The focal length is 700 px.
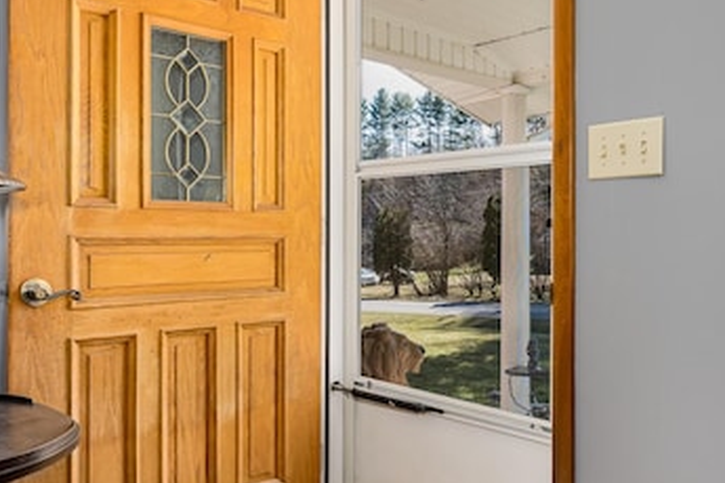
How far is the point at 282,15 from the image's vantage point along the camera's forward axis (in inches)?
89.0

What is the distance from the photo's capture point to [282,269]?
2.27 m

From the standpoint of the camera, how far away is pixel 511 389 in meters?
2.03

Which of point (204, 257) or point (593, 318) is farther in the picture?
point (204, 257)

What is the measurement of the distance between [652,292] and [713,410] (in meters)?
0.27

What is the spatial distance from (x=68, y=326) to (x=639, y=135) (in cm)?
148

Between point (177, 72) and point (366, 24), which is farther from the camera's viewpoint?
point (366, 24)

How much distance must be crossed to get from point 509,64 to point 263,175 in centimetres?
83

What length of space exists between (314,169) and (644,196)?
1.15m

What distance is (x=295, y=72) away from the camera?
2.28 meters

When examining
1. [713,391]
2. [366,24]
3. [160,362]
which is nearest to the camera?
[713,391]

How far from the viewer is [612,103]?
1567 mm

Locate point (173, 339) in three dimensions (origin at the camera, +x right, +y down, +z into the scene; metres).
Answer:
(-0.54, 0.28, 2.05)

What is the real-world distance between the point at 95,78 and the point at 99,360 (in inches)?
29.8

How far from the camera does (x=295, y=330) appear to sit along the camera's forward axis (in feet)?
7.53

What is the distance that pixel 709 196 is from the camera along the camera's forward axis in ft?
4.60

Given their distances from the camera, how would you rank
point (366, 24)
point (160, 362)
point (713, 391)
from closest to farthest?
point (713, 391) < point (160, 362) < point (366, 24)

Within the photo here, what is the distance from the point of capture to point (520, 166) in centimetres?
198

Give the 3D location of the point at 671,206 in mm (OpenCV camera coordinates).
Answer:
(660, -74, 1462)

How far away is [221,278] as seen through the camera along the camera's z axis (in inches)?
84.2

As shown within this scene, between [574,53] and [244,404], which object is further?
[244,404]

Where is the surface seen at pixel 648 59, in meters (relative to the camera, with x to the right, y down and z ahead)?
(0.62, -0.40, 1.50)

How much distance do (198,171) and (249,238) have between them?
255 millimetres
